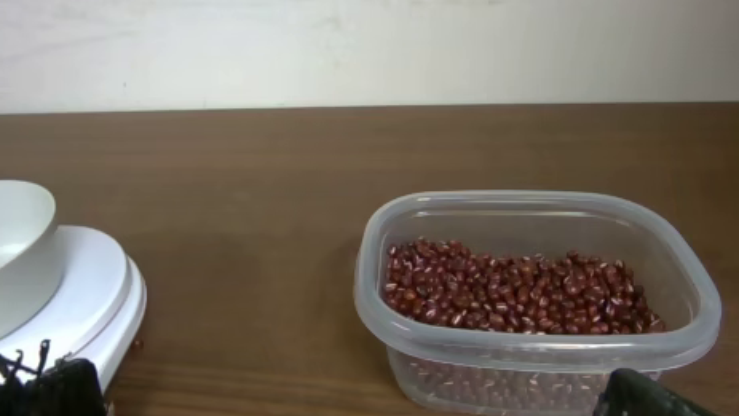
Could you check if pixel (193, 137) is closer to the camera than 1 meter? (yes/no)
Yes
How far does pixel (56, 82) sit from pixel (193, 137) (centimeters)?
21.7
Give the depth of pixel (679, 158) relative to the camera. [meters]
0.475
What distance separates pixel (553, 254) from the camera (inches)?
12.0
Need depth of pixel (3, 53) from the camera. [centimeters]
60.3
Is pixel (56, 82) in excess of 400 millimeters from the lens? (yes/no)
Yes
